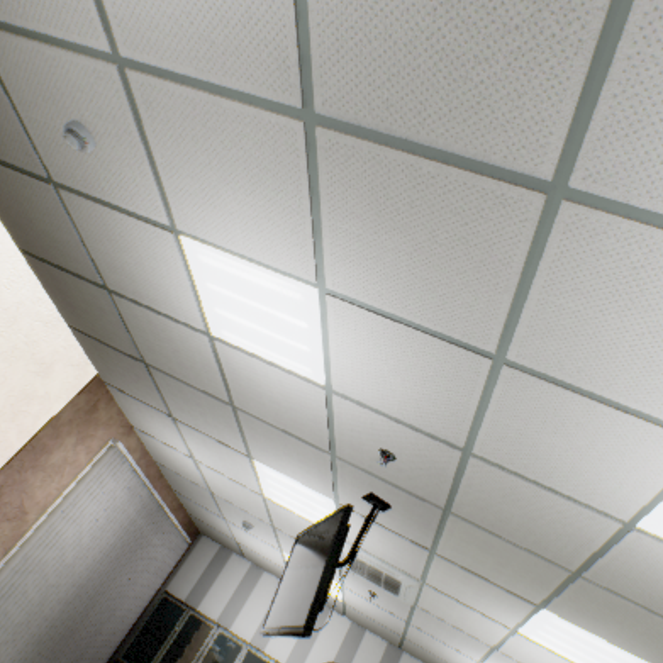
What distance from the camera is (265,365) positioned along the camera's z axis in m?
3.95

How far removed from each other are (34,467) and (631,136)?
20.3 ft

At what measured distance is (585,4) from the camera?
4.60 feet

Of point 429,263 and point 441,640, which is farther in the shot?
point 441,640

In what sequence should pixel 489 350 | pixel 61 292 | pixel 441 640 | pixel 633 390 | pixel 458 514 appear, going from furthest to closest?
pixel 441 640
pixel 61 292
pixel 458 514
pixel 489 350
pixel 633 390

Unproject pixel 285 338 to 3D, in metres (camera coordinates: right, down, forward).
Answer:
(-0.28, 0.04, 3.52)

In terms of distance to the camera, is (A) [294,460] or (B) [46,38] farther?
(A) [294,460]

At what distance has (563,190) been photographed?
183 centimetres

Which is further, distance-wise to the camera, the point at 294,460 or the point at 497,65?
the point at 294,460

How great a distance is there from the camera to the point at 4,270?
15.5 ft

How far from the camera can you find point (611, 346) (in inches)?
86.3

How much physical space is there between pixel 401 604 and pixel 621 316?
5899 mm

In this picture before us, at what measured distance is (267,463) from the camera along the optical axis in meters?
5.50

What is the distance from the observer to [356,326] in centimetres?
302

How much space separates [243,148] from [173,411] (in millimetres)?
3887

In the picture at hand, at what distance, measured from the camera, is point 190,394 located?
5154 mm

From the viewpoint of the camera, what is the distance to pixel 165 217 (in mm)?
3226

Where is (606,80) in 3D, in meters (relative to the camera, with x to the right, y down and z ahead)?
(0.80, -0.73, 1.51)

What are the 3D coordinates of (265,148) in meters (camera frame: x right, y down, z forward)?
(-0.29, -0.81, 2.41)

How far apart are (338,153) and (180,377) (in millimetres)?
3277

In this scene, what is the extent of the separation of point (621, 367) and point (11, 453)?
5.55m

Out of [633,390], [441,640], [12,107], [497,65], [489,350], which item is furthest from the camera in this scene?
[441,640]

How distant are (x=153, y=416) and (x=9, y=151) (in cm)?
341
